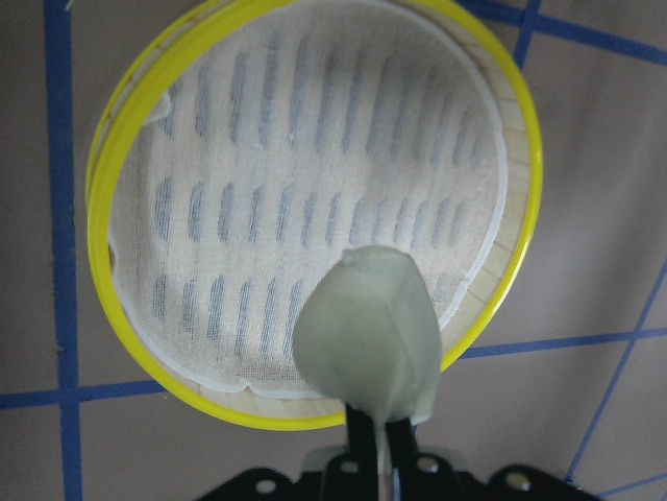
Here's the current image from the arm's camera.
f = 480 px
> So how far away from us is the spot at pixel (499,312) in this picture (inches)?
14.9 inches from the camera.
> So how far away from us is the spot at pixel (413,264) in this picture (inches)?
6.5 inches from the camera.
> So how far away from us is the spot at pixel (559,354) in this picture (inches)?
17.0 inches from the camera.
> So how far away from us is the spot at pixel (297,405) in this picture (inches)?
11.3 inches from the camera.
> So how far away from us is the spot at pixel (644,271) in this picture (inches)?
17.0 inches from the camera.
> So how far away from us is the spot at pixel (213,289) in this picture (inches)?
9.8 inches from the camera.
